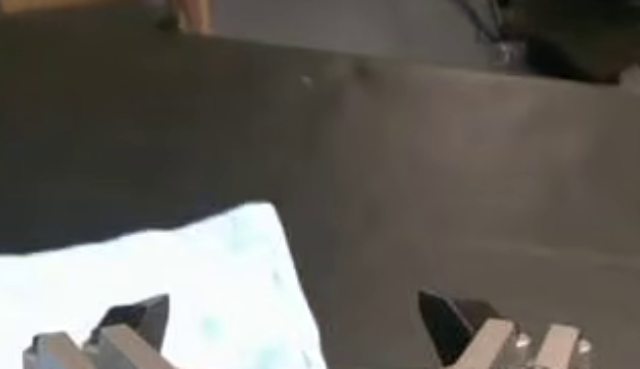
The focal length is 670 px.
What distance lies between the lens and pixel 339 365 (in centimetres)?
25.5

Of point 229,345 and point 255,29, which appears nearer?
point 229,345

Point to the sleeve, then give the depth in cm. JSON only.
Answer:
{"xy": [80, 284], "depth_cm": 27.3}

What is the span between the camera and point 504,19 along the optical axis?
2014 millimetres

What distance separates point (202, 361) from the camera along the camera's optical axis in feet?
0.83

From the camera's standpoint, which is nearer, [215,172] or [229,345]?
[229,345]

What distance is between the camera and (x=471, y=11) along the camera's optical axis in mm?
2093

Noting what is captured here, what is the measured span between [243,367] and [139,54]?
0.23 metres

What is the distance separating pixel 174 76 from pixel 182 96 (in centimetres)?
2.2

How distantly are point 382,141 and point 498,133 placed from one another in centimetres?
6.2

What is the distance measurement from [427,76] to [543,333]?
176mm

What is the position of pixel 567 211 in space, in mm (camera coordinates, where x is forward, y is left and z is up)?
(319, -113, -12)

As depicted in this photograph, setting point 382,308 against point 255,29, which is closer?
point 382,308

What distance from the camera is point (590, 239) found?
0.31 m

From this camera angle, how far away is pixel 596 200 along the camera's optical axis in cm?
32.4

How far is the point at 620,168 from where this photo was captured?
342 mm

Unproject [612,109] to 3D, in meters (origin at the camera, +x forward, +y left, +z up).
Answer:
(0.378, -0.159, 0.042)

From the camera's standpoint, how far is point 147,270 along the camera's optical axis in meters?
0.28
